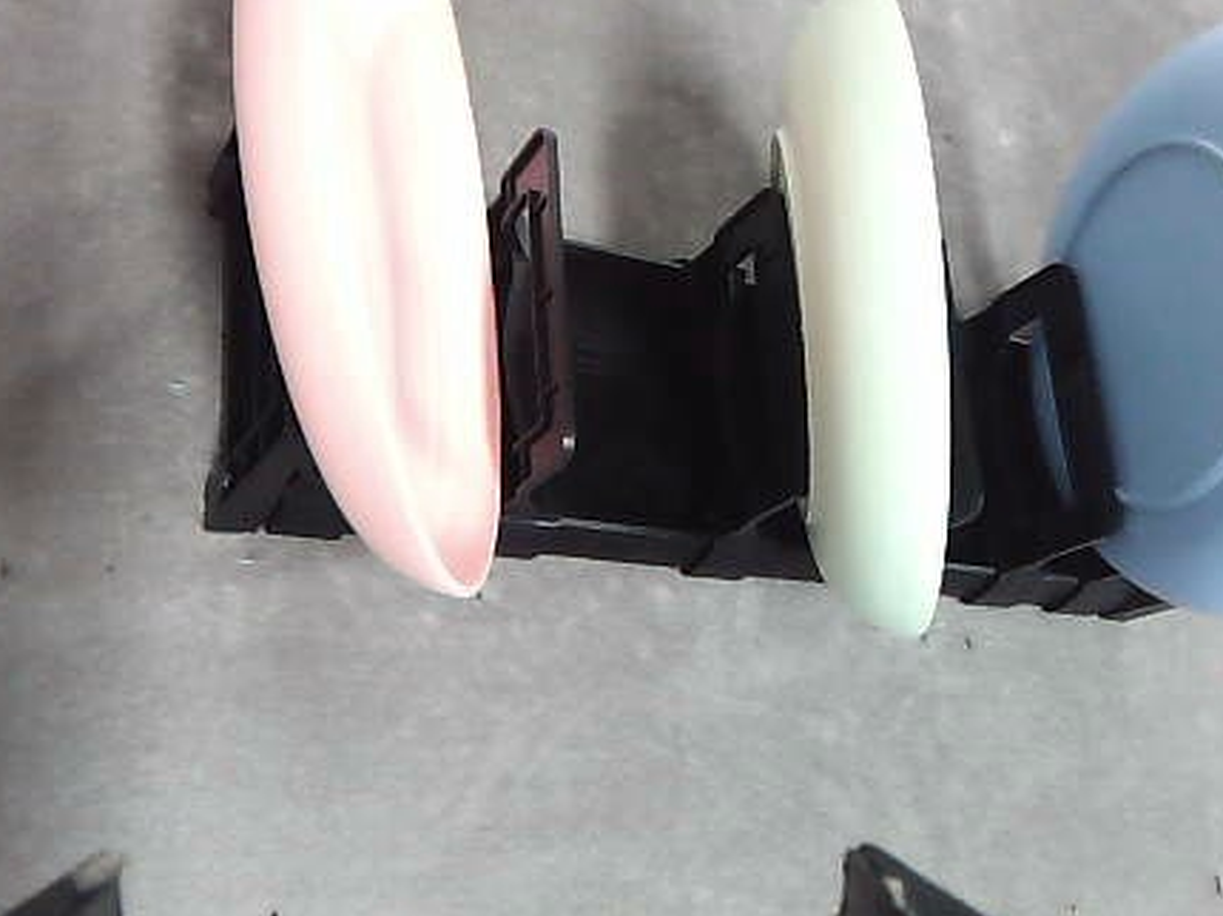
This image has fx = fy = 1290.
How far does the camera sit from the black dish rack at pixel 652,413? 46.4 cm.
